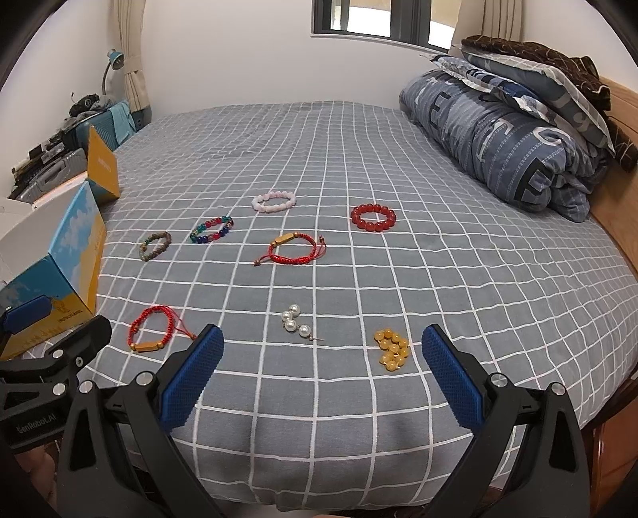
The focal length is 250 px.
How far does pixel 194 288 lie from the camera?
26.6cm

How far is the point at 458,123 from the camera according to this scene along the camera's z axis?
0.591 m

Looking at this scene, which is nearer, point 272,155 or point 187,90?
point 272,155

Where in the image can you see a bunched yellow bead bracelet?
(392, 350)

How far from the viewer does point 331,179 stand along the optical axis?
51.6cm

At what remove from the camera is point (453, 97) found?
617mm

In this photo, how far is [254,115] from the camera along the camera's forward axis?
941 millimetres

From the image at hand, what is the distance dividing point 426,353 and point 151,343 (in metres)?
0.249

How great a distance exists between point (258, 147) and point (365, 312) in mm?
642

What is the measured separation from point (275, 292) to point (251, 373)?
9.9cm

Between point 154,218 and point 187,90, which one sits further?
point 187,90

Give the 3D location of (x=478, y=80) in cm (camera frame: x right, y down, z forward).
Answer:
(46.3, -54.3, 48.2)

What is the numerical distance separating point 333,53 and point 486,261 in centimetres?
115.6

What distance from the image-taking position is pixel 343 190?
1.535ft

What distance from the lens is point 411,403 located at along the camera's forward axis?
17.8 centimetres

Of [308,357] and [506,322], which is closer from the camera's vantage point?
[308,357]

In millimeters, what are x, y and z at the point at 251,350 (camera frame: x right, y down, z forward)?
(-71, 87, 215)

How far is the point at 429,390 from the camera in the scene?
0.185m
